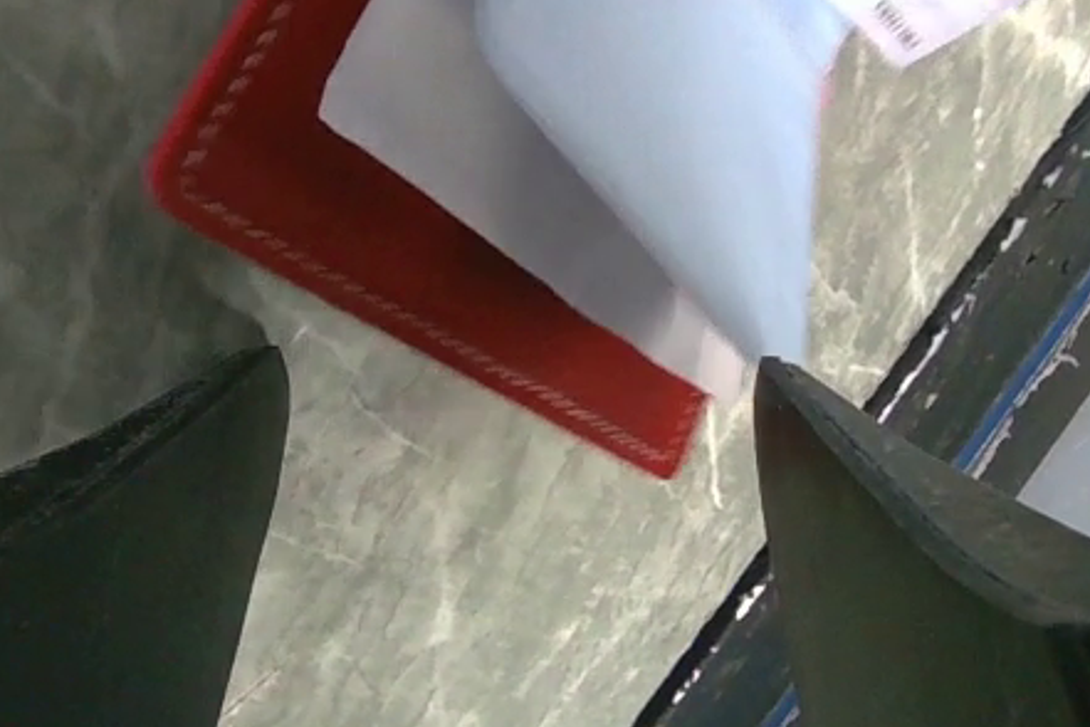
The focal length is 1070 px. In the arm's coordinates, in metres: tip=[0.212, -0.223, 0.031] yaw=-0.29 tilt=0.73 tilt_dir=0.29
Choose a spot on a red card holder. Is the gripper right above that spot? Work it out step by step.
Red card holder: pixel (268, 184)
Spot straight below the gripper: (425, 302)
Error right in the picture ≈ -0.031 m
Error up in the picture ≈ 0.038 m
Picture right, in the arm's axes = (cos(yaw), sin(yaw)) = (cos(-0.29), sin(-0.29)) = (0.958, -0.286)
Picture up, in the arm's axes = (-sin(yaw), cos(yaw)) = (0.286, 0.958)
Move = error right * picture right + error up * picture up = -0.031 * (0.958, -0.286) + 0.038 * (0.286, 0.958) = (-0.019, 0.045) m
New position = tip + move = (0.212, -0.223) + (-0.019, 0.045) = (0.193, -0.178) m
Length of the move = sqrt((-0.019)^2 + 0.045^2) = 0.049 m
Lined up (within 0.02 m)? 0.049 >= 0.02, so no
